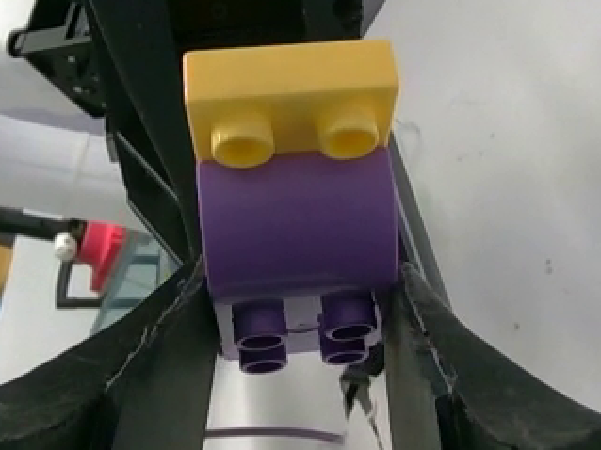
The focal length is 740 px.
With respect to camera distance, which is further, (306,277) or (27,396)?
(306,277)

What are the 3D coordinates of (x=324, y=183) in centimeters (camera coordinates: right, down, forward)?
(0.4, -0.7, 12.1)

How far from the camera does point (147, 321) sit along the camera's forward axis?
107mm

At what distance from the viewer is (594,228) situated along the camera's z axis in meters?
0.390

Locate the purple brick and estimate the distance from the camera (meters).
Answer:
(292,228), 0.121 meters

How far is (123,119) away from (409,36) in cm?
48.5

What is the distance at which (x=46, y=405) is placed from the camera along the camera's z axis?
78mm

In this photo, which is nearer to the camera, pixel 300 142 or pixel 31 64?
pixel 300 142

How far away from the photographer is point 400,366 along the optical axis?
10.0 cm

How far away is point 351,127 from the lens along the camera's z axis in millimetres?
111

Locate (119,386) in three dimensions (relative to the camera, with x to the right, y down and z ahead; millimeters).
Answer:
(-20, 18, 84)

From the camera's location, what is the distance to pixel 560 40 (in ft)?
1.494

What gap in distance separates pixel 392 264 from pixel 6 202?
43.7 cm

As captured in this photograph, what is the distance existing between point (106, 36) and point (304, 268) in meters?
0.096

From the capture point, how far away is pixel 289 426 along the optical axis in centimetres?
67.5

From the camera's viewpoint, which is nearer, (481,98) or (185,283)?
(185,283)

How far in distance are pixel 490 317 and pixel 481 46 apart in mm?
208

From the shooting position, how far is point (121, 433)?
0.257ft
